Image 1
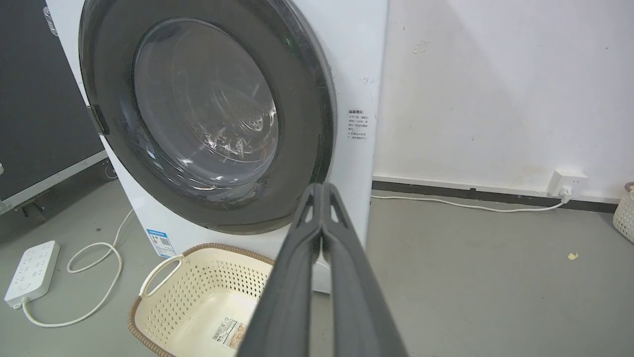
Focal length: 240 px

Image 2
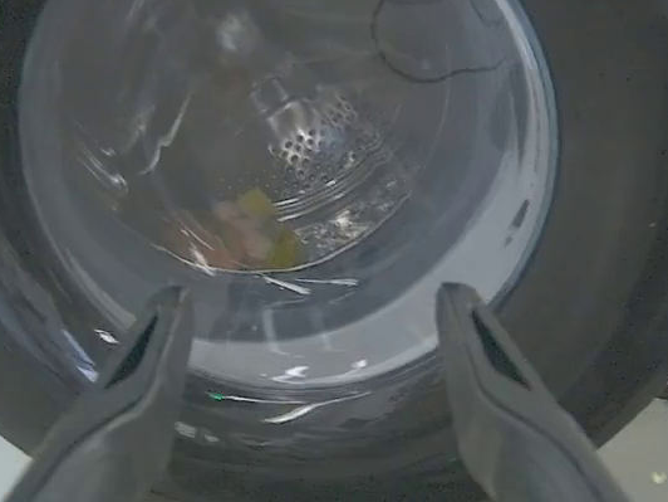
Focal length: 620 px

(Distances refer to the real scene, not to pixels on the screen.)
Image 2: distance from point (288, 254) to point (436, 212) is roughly 11.5 centimetres
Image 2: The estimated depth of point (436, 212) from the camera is 45.4 centimetres.
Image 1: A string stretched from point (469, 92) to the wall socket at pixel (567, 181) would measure 47.3 centimetres.
